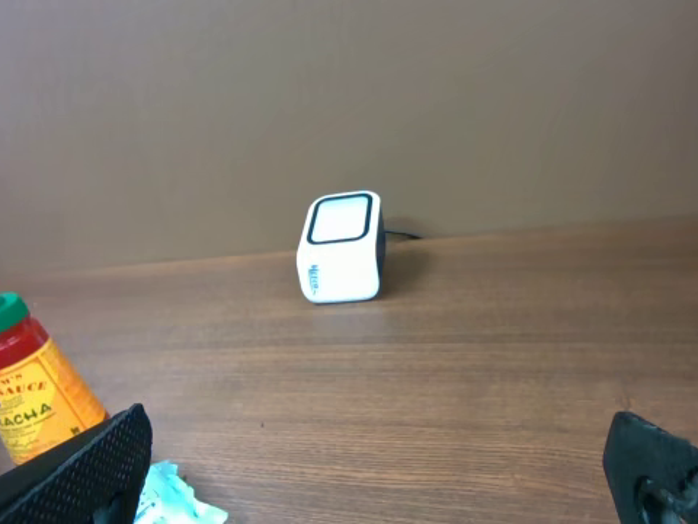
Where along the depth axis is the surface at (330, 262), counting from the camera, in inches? Approximately 19.8 in
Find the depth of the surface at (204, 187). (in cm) Approximately 68.0 cm
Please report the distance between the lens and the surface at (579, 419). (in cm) Approximately 30.8 cm
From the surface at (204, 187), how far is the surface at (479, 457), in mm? Approximately 530 mm
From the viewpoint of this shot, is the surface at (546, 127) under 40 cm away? Nope
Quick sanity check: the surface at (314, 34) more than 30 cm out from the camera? Yep
